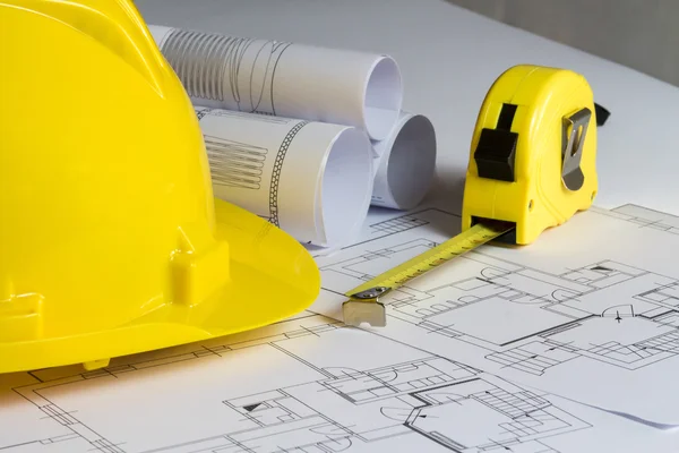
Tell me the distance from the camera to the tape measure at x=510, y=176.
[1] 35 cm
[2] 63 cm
2
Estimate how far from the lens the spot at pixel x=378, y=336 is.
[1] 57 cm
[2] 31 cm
1
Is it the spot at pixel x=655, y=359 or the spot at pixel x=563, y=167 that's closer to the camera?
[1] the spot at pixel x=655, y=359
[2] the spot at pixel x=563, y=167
1
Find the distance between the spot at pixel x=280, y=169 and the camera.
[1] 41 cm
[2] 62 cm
2
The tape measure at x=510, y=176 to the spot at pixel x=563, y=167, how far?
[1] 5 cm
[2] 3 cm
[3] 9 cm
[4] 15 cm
2
